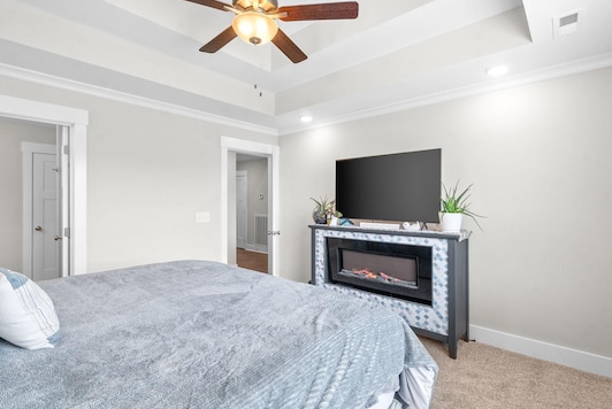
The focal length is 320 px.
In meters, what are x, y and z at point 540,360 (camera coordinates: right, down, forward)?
(1.89, 1.25, 2.49)

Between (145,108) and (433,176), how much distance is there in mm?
2930

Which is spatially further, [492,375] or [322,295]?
[492,375]

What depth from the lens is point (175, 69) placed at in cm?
289

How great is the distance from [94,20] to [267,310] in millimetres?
2317

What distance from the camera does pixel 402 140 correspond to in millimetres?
3294

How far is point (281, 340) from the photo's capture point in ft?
3.99

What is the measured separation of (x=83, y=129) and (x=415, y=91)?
3.02 meters

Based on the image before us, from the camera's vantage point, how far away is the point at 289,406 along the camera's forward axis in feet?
3.17

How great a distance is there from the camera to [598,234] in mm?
2255

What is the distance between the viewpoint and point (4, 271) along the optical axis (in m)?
1.30

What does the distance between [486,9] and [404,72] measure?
2.30ft

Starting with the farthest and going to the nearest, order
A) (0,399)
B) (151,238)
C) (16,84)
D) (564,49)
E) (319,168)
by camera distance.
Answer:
(319,168) > (151,238) > (16,84) > (564,49) > (0,399)

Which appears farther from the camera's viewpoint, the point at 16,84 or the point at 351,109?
the point at 351,109

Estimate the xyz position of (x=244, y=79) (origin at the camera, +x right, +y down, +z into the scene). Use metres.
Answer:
(-0.63, -1.30, 3.31)

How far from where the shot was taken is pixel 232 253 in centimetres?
616

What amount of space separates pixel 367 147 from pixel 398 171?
0.57 metres

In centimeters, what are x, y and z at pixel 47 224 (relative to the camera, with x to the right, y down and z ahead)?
(-354, 27, 456)

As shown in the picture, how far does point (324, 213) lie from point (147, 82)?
214 centimetres

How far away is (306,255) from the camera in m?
4.25

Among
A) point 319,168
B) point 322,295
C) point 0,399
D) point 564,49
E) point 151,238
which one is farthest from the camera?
point 319,168

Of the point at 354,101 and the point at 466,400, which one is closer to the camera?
the point at 466,400

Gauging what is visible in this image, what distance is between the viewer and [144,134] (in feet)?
10.8
